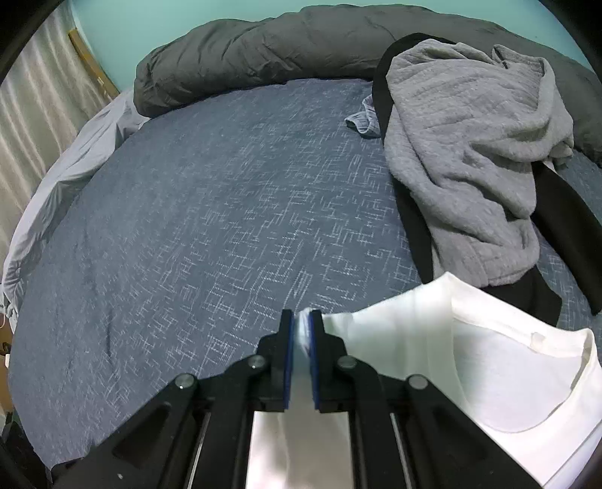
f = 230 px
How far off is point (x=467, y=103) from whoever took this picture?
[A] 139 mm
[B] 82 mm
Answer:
A
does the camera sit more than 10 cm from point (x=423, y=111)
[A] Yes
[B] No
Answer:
A
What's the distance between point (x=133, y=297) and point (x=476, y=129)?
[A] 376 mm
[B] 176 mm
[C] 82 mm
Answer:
A
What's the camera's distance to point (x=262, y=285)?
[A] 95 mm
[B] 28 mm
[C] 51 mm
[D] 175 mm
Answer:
D
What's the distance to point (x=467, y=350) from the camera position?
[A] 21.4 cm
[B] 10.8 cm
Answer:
B
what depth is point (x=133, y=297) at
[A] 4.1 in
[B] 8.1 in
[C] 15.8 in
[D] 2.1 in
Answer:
B
